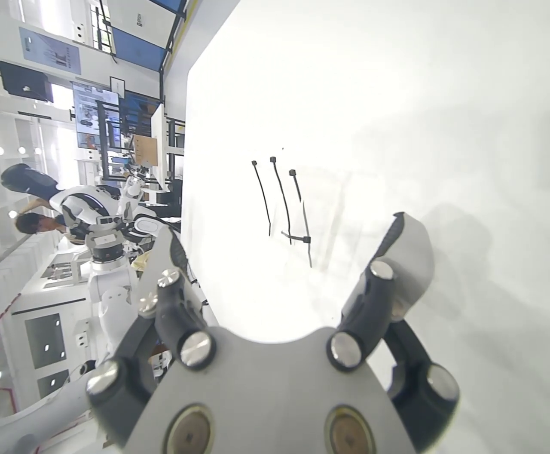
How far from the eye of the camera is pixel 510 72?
0.088m

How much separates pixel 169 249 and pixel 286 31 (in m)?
0.254

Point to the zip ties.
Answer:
(284, 198)

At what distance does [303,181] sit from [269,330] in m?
0.213

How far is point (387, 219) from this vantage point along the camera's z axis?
0.134 metres

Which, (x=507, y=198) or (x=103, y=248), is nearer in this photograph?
(x=507, y=198)

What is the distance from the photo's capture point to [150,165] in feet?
5.316

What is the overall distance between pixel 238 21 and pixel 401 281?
42.3cm

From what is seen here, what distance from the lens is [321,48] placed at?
0.174 m

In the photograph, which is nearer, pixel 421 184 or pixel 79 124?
pixel 421 184

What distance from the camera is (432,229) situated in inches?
4.45

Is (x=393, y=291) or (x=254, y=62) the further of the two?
(x=254, y=62)

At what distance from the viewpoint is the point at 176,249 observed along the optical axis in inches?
4.12

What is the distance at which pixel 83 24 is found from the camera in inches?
129.85

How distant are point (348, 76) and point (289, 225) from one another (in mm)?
151

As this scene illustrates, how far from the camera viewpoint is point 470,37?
0.321ft

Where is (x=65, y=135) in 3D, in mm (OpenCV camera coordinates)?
(-4193, -1446, 3559)

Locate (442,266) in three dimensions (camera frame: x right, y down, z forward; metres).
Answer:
(0.088, 0.031, 0.110)
